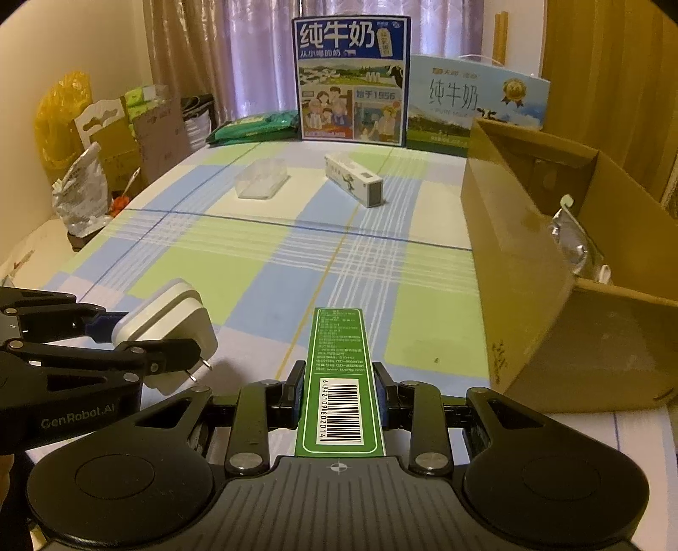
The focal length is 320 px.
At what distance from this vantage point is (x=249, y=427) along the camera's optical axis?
7.1 cm

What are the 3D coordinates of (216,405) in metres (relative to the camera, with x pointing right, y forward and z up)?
(-0.036, 0.083, -0.033)

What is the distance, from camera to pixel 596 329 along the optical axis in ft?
0.43

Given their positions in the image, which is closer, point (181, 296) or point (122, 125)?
point (181, 296)

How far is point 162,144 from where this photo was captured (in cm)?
108.6

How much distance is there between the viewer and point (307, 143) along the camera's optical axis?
620 mm

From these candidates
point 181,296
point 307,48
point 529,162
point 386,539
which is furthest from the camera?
point 307,48

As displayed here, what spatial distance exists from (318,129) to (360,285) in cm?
44.9

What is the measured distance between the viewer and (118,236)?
0.40m

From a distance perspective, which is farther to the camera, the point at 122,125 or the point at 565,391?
the point at 122,125

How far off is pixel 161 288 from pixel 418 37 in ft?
4.98

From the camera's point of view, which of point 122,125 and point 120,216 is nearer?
point 120,216

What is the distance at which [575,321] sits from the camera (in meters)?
0.13

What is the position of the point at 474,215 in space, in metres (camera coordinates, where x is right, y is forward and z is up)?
(0.159, 0.339, 0.091)

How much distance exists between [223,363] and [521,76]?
644mm

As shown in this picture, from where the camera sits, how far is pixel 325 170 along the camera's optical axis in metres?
0.51

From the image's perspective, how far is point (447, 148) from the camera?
1.827 feet

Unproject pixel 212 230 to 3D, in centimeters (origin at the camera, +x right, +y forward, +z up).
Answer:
(-16.8, 39.4, 8.4)

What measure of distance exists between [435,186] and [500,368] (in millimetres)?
342

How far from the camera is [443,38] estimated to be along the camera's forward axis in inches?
39.68

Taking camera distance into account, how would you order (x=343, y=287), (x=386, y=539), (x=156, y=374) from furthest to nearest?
(x=343, y=287) > (x=156, y=374) > (x=386, y=539)

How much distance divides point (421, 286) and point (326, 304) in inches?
3.84
